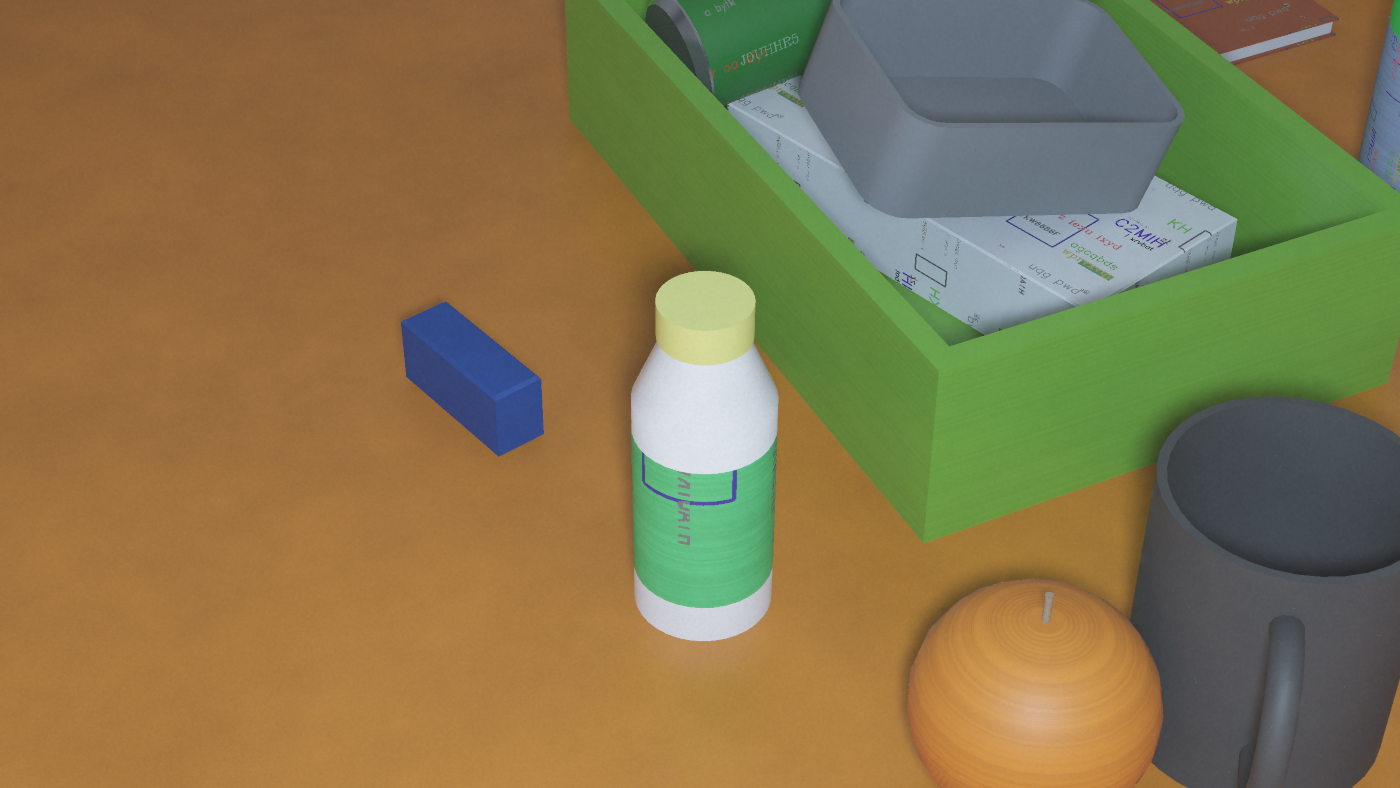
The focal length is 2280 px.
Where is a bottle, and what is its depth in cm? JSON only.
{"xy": [704, 463], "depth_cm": 69.2}
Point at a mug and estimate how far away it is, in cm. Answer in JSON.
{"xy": [1264, 620], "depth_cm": 64.0}
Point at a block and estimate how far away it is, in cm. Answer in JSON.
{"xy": [473, 378], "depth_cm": 80.1}
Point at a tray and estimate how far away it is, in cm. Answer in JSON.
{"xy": [988, 85], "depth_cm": 89.1}
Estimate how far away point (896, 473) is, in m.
0.78
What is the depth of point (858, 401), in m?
0.79
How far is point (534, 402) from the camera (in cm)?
80.7
